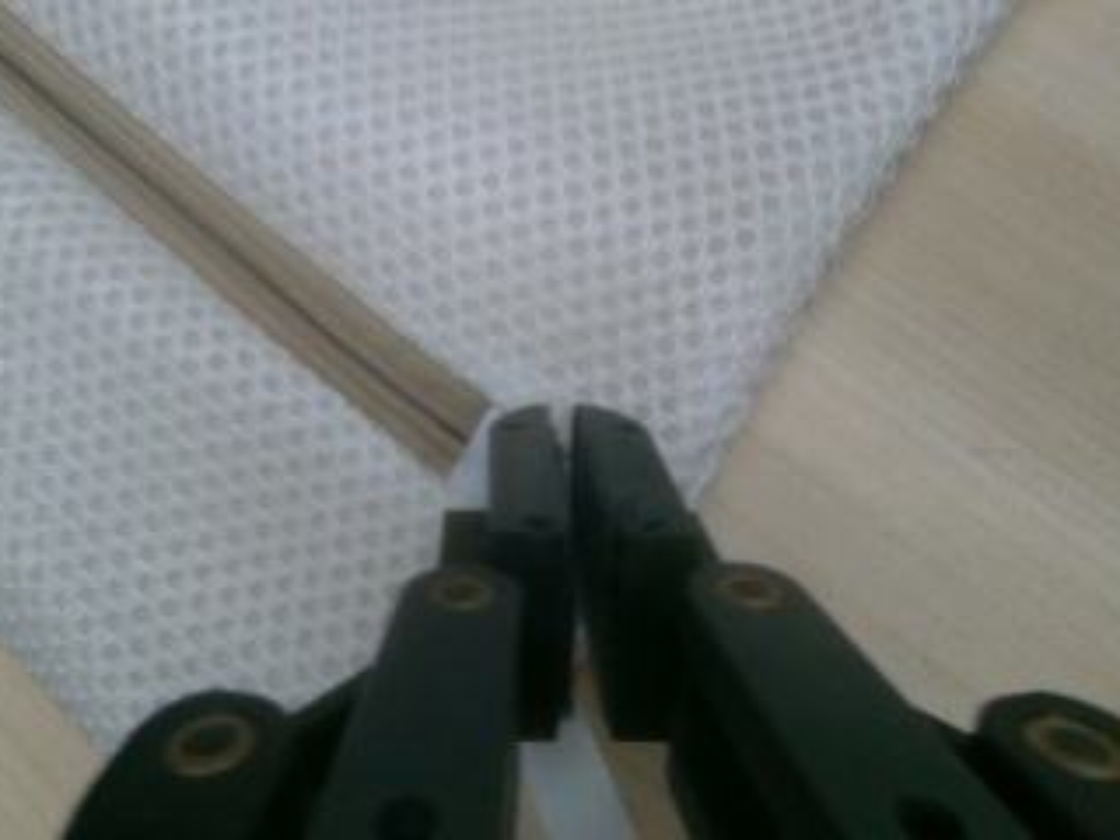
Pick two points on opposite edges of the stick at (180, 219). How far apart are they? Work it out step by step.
Real size ~ 1.1 cm
Edges: (163, 241), (212, 181)
Size in the image = sqrt((212 - 163)**2 + (241 - 181)**2) = 77 px
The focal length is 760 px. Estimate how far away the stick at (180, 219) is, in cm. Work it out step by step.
Depth = focal length * real size / size in the image = 760 * 1.1 / 77 = 10.9 cm
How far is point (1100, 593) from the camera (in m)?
0.104
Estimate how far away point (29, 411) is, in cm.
10.0
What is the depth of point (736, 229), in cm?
9.5
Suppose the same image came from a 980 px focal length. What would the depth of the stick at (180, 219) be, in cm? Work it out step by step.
Depth = focal length * real size / size in the image = 980 * 1.1 / 77 = 14.0 cm
